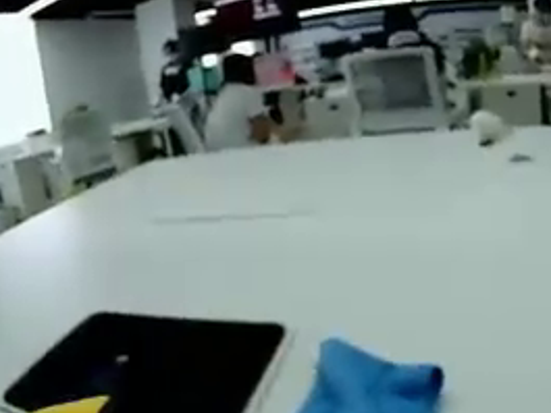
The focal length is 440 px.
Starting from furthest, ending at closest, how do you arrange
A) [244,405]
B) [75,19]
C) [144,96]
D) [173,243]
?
1. [144,96]
2. [75,19]
3. [173,243]
4. [244,405]

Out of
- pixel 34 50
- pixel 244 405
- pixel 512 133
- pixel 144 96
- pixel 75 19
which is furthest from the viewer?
pixel 144 96

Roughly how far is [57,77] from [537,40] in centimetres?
587.3

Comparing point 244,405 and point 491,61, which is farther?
point 491,61

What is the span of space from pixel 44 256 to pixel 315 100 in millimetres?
2513

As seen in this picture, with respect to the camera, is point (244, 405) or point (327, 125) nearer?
point (244, 405)

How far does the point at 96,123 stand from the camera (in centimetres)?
376.9

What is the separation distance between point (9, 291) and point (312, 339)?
0.47 m

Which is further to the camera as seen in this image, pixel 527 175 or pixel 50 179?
pixel 50 179

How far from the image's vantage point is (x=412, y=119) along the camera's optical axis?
6.581ft

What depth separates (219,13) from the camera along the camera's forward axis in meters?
3.03

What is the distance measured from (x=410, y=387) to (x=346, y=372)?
0.139 ft

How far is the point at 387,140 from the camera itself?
1.10m

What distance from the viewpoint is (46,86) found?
535.2 cm

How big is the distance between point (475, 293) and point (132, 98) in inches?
276.08

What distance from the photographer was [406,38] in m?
2.12

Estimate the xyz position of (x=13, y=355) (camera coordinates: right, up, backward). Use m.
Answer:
(-0.275, -0.152, -0.380)

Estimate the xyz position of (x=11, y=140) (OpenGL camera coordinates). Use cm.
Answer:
(-338.0, 84.4, -484.9)

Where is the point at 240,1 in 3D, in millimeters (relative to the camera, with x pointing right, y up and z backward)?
(-282, 1495, -2962)

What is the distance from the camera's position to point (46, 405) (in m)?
0.29

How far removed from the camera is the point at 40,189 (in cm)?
427.8

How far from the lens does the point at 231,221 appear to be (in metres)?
0.68

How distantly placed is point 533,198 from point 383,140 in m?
0.60
